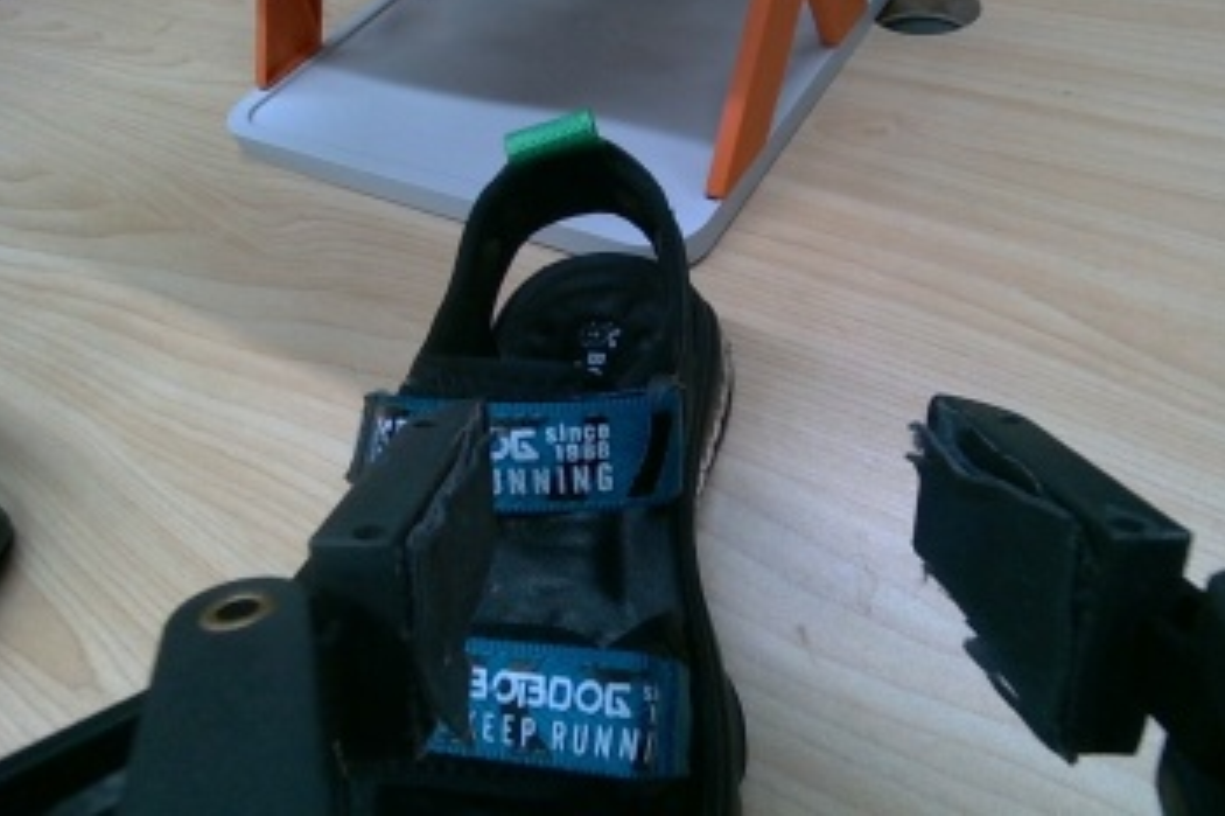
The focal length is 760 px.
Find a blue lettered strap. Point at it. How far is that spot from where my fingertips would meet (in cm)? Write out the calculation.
Where the fingertips would meet: at (703, 439), depth ≈ 11.2 cm
Blue lettered strap: at (579, 709), depth ≈ 12.1 cm
Ahead = object depth - fingertip depth = 12.1 - 11.2 = 0.9 cm
Right of the fingertips ≈ -1.9 cm
Down from the fingertips ≈ 4.3 cm
Straight-line distance = sqrt(ahead^2 + right^2 + down^2) = sqrt(0.9^2 + (-1.9)^2 + 4.3^2) = 4.8 cm
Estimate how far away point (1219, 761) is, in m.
0.061
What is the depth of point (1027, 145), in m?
0.283
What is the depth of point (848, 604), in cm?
18.9
